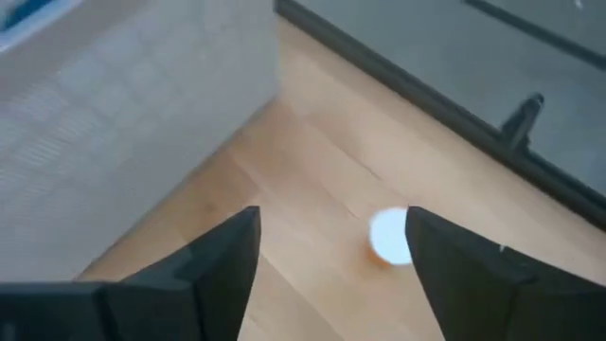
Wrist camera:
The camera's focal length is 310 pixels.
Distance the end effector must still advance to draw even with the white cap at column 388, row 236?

About 112mm, forward only.

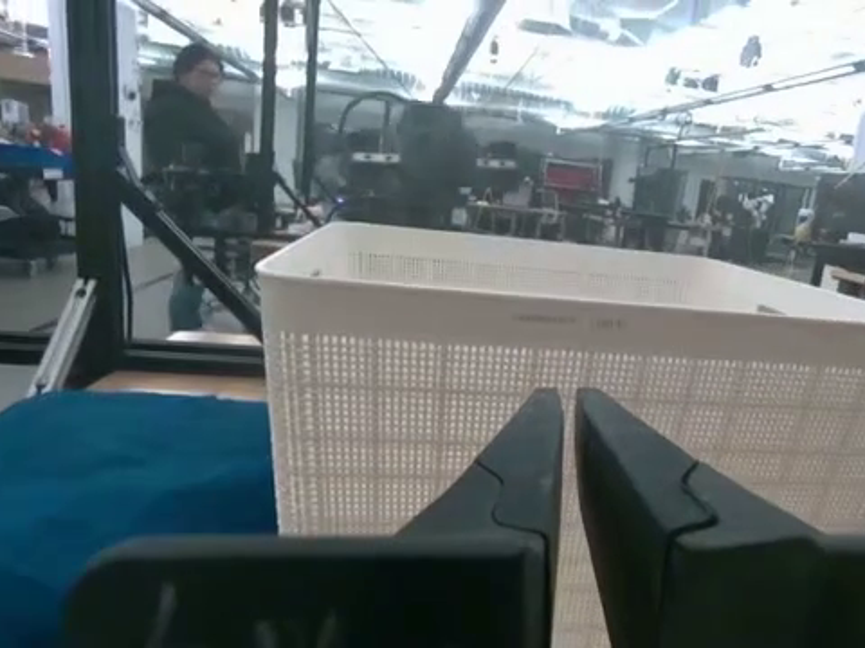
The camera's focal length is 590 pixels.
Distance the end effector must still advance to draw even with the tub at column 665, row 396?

About 163mm, forward only.

